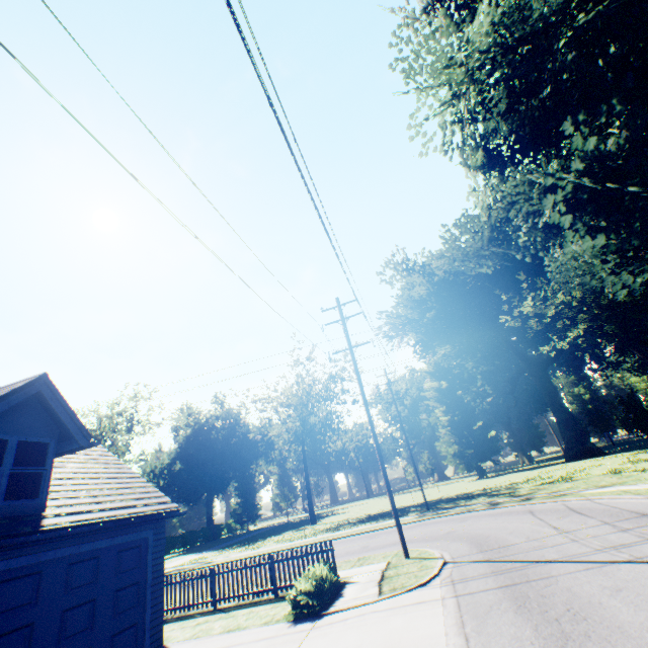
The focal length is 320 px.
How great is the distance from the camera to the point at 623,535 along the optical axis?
946 cm

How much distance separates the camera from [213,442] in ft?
201

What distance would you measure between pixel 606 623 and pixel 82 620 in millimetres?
10985

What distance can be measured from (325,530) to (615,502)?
23660 millimetres

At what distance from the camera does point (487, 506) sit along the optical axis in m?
20.2

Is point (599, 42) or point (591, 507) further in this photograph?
point (599, 42)

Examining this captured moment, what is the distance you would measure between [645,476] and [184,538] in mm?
59674

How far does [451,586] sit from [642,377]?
246 feet

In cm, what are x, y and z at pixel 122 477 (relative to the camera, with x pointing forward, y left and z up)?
(1160, 723, -549)

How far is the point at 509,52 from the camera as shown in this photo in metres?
15.9

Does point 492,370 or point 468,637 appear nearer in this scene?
point 468,637

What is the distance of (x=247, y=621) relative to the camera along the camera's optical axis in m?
9.80

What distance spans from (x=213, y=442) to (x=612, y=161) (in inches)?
2552

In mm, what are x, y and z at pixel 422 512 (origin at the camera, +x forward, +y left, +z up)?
(24875, -7579, -14497)

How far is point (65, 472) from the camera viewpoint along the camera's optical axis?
1008cm

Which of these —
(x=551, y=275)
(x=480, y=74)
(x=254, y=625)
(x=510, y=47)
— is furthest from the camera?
(x=551, y=275)

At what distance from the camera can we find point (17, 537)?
22.7 feet

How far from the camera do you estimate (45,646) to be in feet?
22.9

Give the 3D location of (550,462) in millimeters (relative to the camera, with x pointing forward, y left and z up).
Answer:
(51188, -35751, -21835)

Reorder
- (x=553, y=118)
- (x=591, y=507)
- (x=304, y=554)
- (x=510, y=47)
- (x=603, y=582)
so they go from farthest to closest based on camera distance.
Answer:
1. (x=553, y=118)
2. (x=510, y=47)
3. (x=591, y=507)
4. (x=304, y=554)
5. (x=603, y=582)

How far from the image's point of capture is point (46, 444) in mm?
8516

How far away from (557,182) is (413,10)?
17054 mm

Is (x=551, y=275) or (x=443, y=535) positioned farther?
(x=551, y=275)
